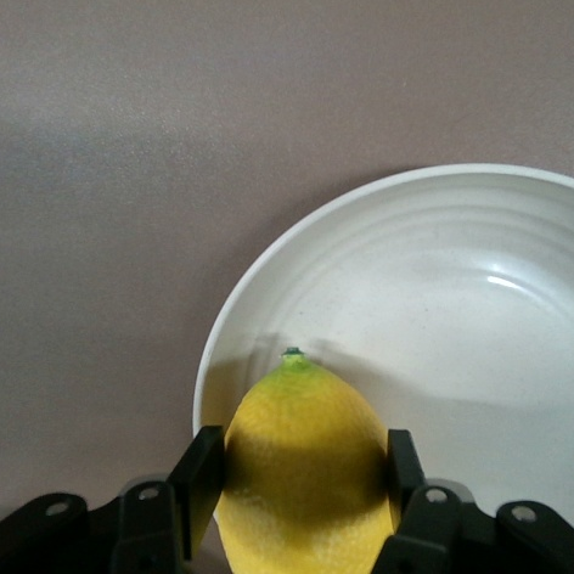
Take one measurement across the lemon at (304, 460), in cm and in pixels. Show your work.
Physical size ≈ 5.1 cm
Endpoints: (226, 460), (384, 460)
Size in the image = 384 - 226 = 158 px
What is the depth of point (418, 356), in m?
0.181
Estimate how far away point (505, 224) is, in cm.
16.2
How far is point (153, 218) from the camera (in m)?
0.185
